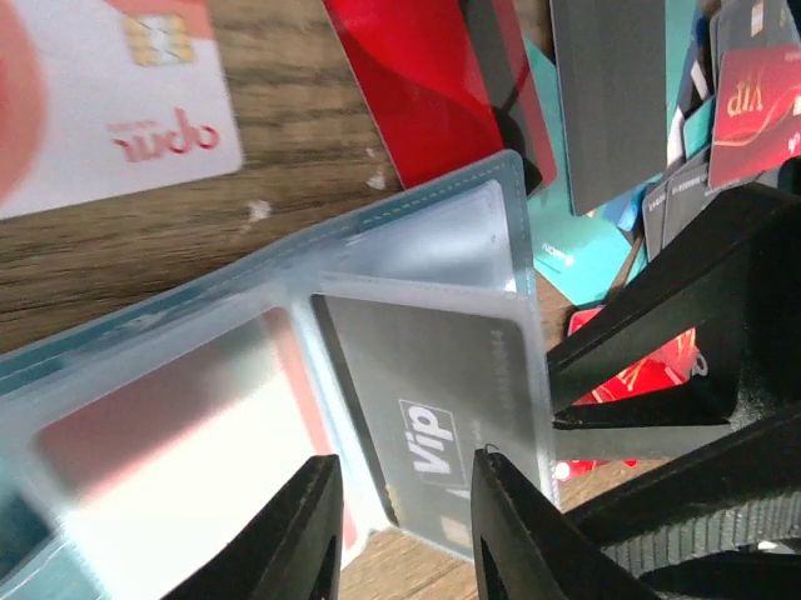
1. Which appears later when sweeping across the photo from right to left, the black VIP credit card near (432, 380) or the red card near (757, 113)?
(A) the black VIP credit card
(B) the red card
A
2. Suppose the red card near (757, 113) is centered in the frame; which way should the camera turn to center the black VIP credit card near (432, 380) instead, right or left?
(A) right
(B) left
B
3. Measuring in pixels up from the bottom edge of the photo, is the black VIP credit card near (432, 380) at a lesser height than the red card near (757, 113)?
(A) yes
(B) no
A
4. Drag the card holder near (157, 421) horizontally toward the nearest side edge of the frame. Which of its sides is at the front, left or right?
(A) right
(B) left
B
